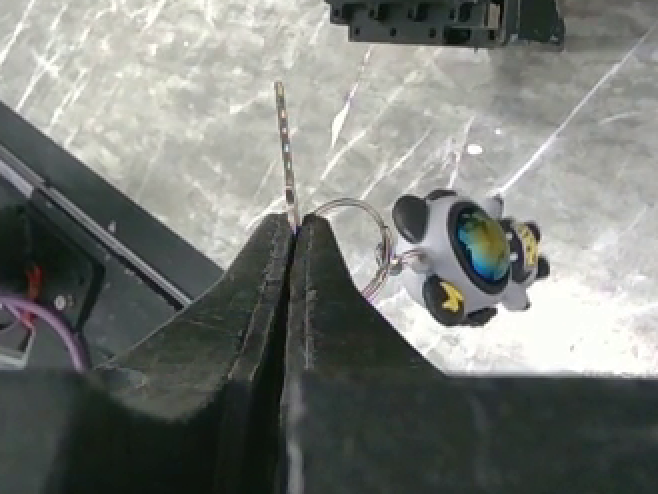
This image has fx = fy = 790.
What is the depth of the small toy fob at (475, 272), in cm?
17.4
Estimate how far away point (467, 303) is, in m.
0.166
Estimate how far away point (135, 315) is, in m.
0.537
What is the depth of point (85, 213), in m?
0.595
